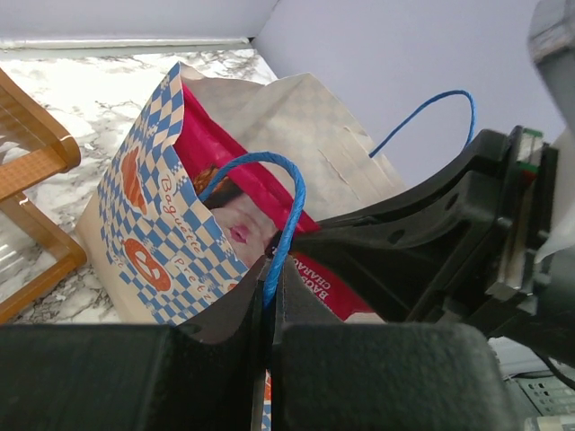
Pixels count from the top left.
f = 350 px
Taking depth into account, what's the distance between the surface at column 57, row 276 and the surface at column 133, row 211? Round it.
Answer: Roughly 0.16 metres in a straight line.
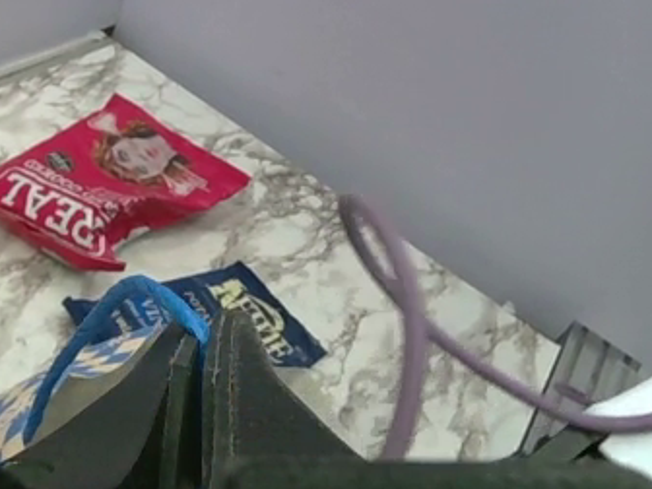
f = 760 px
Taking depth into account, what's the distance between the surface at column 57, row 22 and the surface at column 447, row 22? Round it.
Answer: Roughly 0.49 metres in a straight line.
